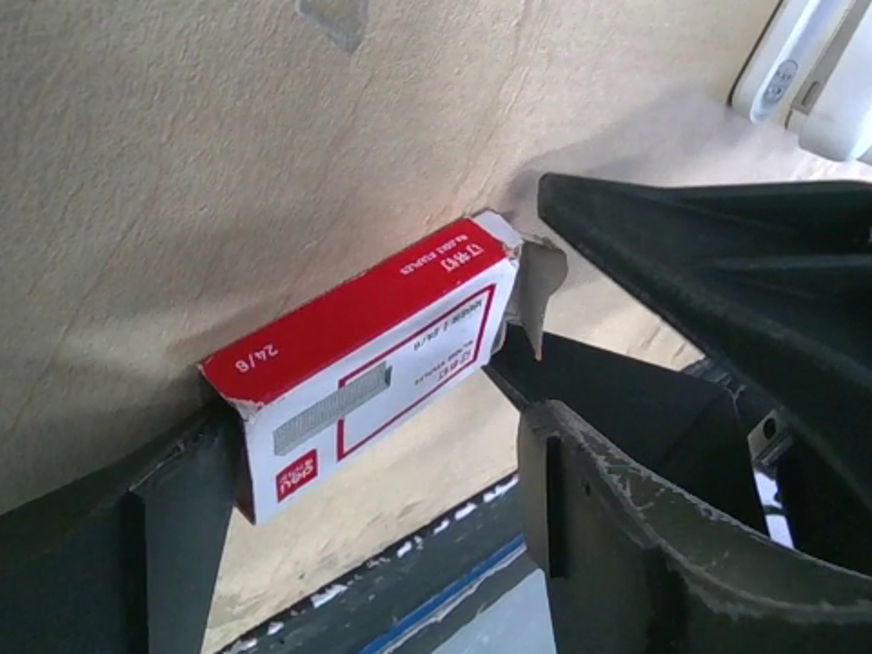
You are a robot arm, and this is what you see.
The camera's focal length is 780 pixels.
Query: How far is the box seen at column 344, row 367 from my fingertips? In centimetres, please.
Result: Roughly 1.3 centimetres.
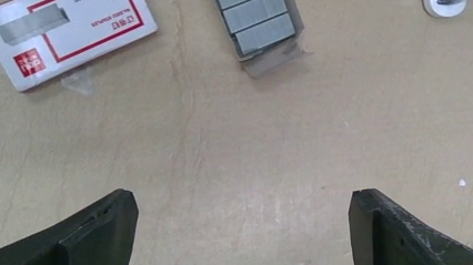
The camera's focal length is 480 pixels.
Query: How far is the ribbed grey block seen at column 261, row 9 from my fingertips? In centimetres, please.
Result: Roughly 13.5 centimetres.
